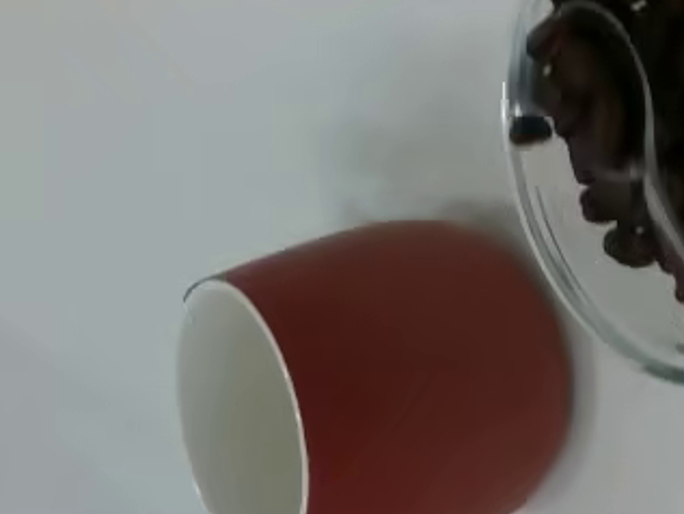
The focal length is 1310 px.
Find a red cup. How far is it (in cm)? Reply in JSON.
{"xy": [374, 372], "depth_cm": 32.6}
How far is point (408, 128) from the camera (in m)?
0.41
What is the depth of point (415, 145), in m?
0.41
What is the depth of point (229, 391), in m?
0.38
